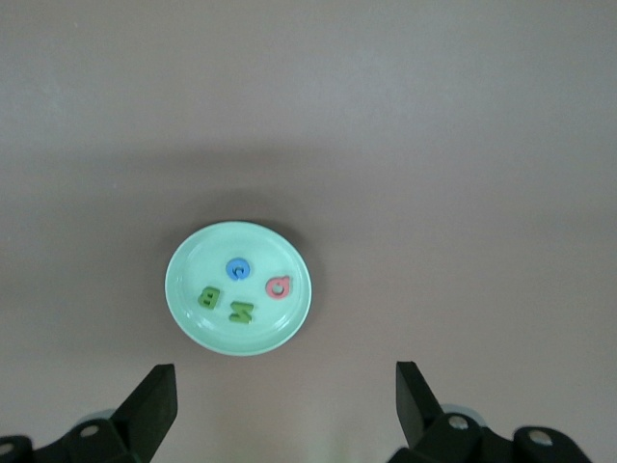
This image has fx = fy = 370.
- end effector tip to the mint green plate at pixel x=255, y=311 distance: 386 millimeters
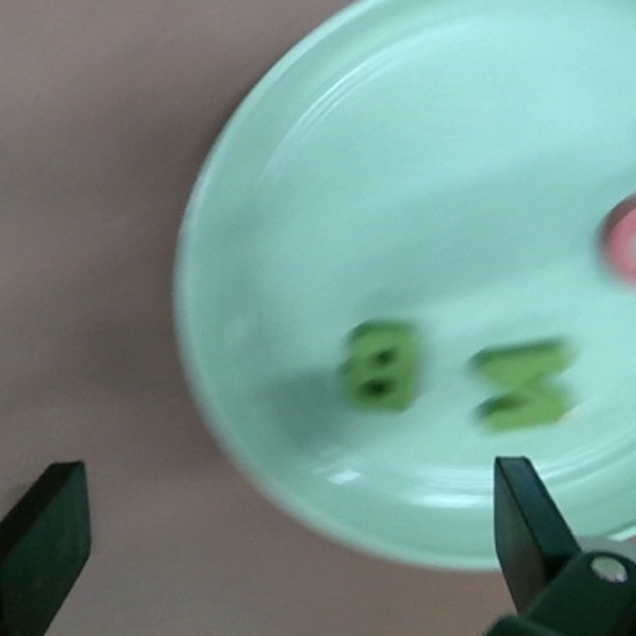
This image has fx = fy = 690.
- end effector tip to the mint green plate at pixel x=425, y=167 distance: 100 millimeters
